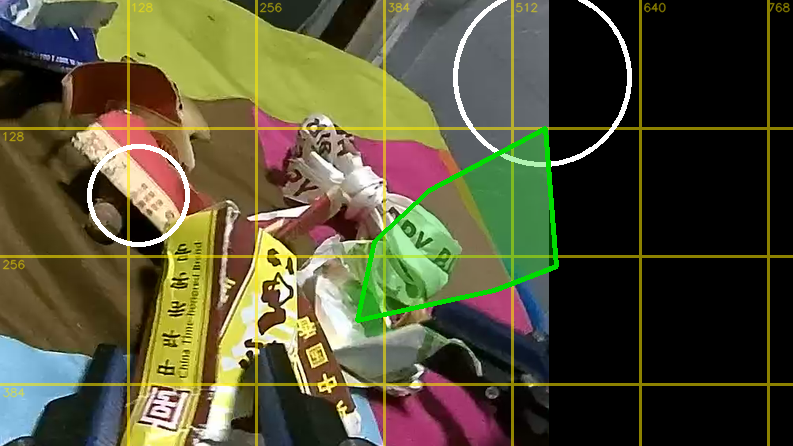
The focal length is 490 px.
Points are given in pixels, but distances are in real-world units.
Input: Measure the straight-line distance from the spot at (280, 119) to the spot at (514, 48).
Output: Approximately 804 millimetres.
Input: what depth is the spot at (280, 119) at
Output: Approximately 266 millimetres.
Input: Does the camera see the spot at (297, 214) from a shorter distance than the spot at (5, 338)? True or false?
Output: False.
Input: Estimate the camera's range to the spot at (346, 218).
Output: Approximately 211 millimetres.
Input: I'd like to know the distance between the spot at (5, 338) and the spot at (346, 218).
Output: Approximately 150 millimetres.
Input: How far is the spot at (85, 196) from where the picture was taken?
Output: Approximately 144 millimetres.
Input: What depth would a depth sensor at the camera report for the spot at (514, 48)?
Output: Approximately 840 millimetres.
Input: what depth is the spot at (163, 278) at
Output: Approximately 123 millimetres.
